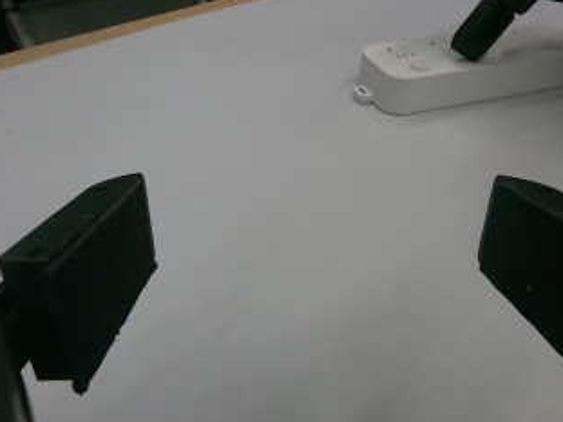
Where in the image can you see any strip?
(484,71)
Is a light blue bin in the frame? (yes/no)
No
How far away does the spot at pixel (411,67) sit from the point where this was shot? In cm, please.
30.4 centimeters
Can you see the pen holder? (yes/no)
No
